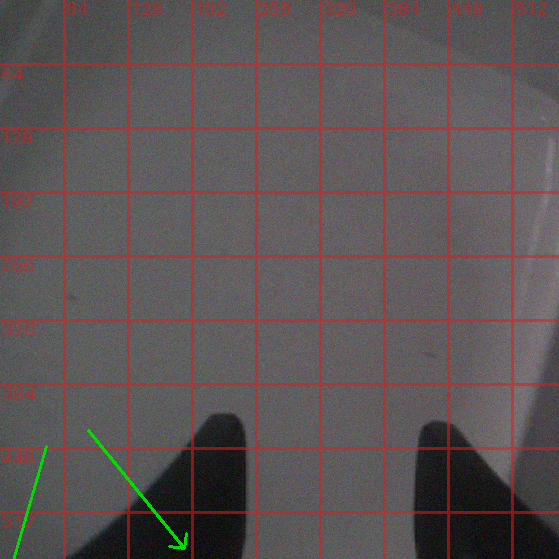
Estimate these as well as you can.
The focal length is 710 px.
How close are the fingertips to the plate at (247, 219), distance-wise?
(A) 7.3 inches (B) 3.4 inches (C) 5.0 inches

A

